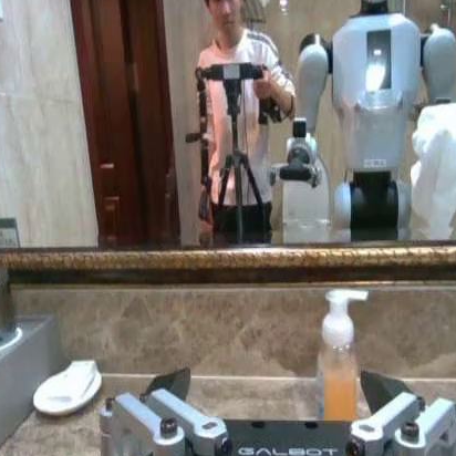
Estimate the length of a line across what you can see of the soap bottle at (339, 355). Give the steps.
Actual size ~ 4.7 cm
Edges: (319, 353), (356, 357)
Size in pixels = sqrt((356 - 319)**2 + (357 - 353)**2) = 37 px
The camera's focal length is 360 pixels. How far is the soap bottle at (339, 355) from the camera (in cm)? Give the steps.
Depth = focal length * actual size / size in pixels = 360 * 4.7 / 37 = 45.7 cm
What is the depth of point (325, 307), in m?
0.57
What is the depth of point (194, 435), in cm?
12.1
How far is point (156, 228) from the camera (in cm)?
197.3
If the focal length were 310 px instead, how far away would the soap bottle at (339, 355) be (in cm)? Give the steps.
Depth = focal length * actual size / size in pixels = 310 * 4.7 / 37 = 39.4 cm
